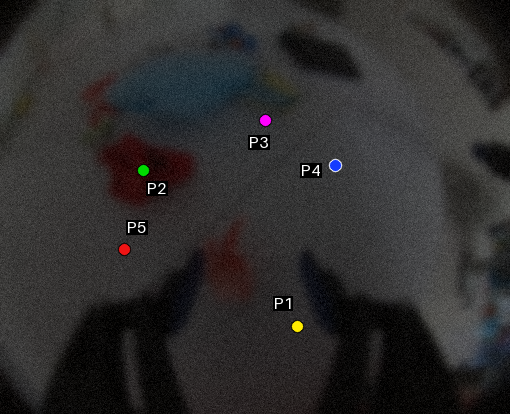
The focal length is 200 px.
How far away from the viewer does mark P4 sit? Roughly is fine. 7 inches
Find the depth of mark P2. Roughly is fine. 5 inches
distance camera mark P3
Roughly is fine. 7 inches
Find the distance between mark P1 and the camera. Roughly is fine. 5 inches
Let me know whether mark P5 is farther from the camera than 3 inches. yes
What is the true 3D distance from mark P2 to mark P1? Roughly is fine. 6 inches
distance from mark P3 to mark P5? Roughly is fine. 7 inches
